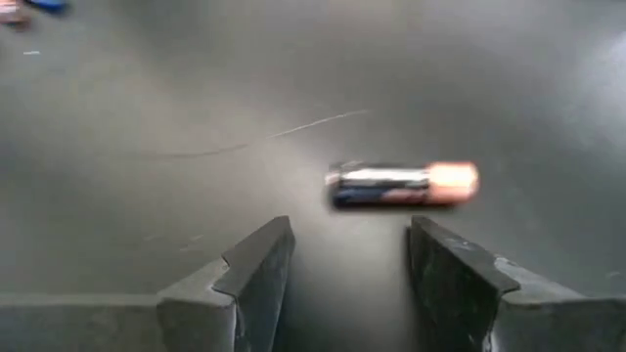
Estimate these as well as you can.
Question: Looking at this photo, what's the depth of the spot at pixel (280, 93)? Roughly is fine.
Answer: Approximately 0.13m.

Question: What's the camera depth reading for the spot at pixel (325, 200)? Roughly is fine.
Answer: Approximately 0.11m.

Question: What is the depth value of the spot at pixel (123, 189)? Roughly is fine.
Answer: Approximately 0.11m.

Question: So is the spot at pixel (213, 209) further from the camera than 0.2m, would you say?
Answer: No.

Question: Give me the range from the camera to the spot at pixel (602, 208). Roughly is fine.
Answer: Approximately 0.11m.

